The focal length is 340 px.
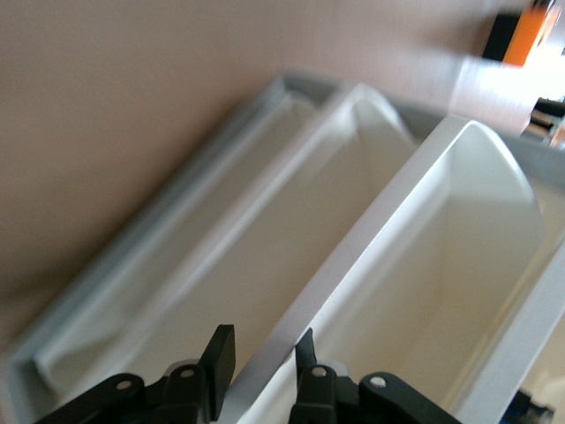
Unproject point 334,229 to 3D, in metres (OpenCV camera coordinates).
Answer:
(0.034, 0.009, 0.242)

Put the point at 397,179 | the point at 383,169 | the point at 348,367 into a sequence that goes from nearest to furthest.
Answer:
the point at 397,179 < the point at 383,169 < the point at 348,367

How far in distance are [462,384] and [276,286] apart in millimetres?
115

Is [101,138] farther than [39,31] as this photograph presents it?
Yes

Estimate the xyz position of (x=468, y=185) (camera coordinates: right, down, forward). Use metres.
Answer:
(0.112, -0.018, 0.208)

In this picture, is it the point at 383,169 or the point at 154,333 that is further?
the point at 383,169

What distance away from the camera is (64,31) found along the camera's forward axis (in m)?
0.162

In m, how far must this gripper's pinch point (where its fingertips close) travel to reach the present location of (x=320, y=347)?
0.089

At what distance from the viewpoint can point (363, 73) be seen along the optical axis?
34.8 cm

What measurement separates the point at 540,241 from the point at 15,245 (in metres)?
0.308

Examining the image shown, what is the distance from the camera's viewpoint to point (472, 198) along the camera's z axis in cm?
21.4

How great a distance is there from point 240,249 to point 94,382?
10.1 cm

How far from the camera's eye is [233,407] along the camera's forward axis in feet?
0.427

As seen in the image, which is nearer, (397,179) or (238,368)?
(397,179)

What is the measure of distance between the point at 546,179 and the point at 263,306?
7.35 inches

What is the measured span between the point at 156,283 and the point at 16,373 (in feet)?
0.329

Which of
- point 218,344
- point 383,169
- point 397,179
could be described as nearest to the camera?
point 218,344

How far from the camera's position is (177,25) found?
0.647 feet

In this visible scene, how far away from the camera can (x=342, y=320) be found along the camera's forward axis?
23.8cm

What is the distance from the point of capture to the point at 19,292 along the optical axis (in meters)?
0.205

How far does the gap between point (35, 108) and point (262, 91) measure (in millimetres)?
148

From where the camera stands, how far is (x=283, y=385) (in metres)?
0.153

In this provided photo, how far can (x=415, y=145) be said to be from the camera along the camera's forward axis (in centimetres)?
21.0

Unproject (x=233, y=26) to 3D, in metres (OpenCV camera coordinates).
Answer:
(-0.034, -0.124, 0.223)

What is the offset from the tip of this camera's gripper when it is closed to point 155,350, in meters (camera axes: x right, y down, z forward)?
(-0.062, 0.013, 0.027)

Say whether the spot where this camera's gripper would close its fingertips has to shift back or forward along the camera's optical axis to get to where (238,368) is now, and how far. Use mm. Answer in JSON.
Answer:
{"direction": "forward", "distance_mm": 42}

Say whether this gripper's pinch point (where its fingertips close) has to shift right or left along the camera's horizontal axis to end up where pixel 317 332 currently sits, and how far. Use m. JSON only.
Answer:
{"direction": "right", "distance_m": 0.031}
